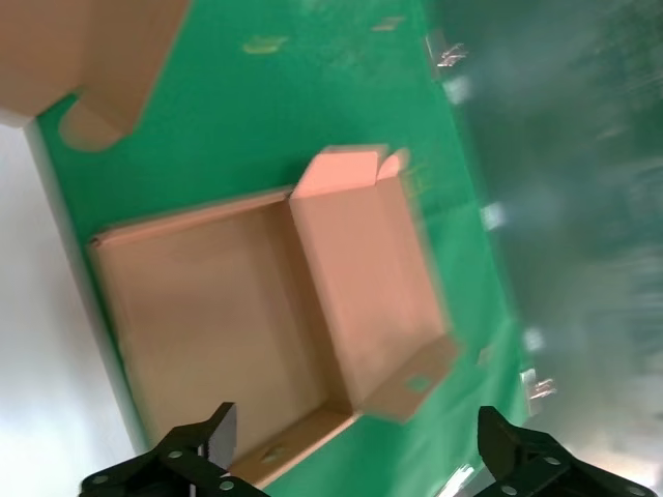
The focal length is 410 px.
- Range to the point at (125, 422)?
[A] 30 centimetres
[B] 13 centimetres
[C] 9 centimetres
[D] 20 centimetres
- A
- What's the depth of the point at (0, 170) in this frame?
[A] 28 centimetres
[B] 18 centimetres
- A
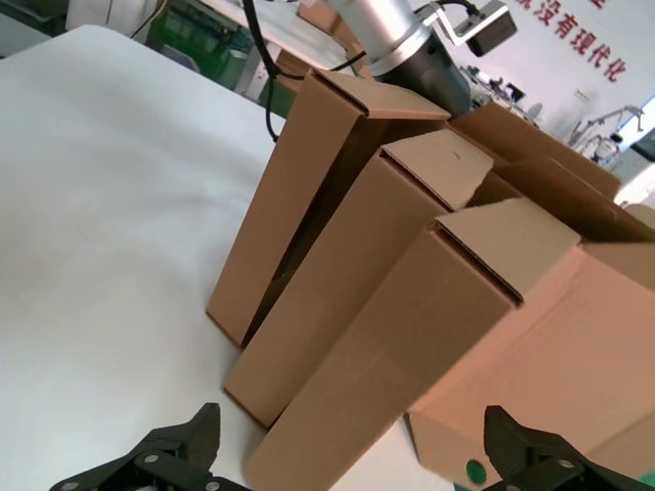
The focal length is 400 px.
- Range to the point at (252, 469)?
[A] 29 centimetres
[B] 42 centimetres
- A
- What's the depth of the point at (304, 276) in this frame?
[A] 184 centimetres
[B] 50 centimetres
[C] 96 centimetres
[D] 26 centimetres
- D
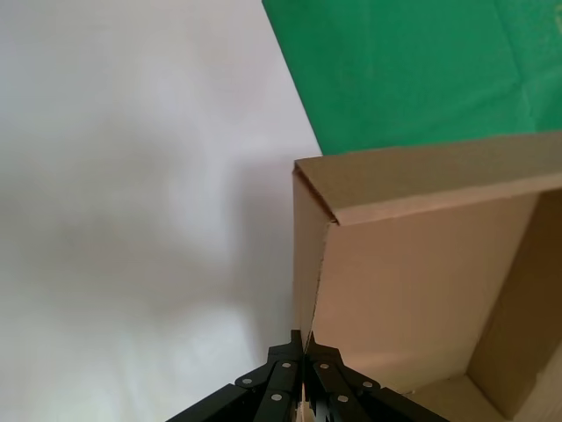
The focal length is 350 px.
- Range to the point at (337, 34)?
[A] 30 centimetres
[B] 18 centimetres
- A
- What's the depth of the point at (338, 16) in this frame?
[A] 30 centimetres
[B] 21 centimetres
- A
